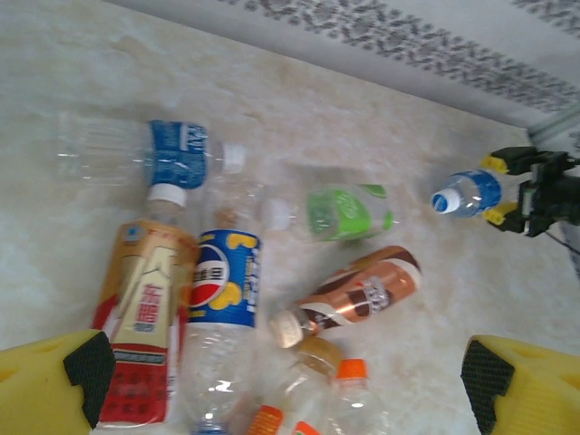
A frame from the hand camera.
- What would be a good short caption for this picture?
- Plastic drink bottles and robot grippers
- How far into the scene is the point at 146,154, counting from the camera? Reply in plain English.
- The depth of the point at 146,154 is 11.7 in.
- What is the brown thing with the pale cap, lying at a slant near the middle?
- A bottle with a brown label
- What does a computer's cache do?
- It keeps frequently used data close at hand so it can be reached faster.
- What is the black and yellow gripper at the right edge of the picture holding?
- It is holding a clear plastic bottle with a blue label and a white cap.
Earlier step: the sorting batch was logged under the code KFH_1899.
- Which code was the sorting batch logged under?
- The sorting batch was logged under the code KFH_1899.
